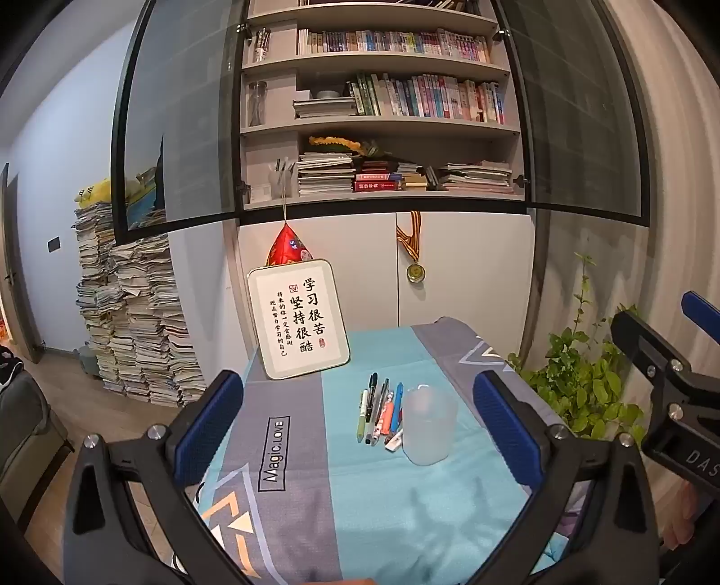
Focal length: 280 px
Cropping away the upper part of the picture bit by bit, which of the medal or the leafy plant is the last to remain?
The leafy plant.

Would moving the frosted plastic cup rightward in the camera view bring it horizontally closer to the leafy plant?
Yes.

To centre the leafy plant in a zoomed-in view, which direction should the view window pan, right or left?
Right.

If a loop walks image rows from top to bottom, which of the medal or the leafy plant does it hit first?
The medal.

